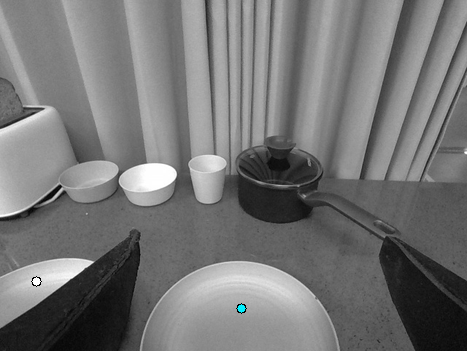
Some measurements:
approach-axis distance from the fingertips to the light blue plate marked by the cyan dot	17.5 cm
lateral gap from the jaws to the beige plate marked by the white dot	Left 28.5 cm
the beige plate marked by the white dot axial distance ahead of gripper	20.1 cm
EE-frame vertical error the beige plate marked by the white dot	Down 25.7 cm
